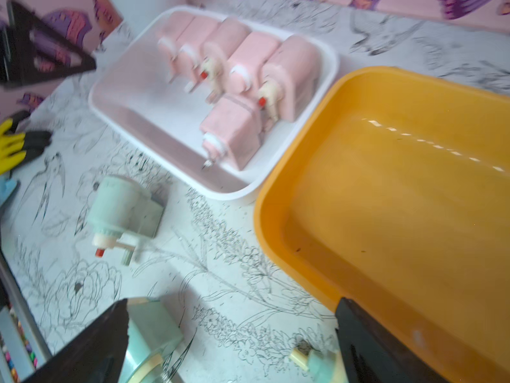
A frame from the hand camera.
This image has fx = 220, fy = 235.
Input: How distant is the white tray at (x=148, y=108) from the gripper fingertips?
Output: about 42.8 cm
Input: How distant is the yellow tray at (x=401, y=207) from the gripper fingertips?
Output: about 26.1 cm
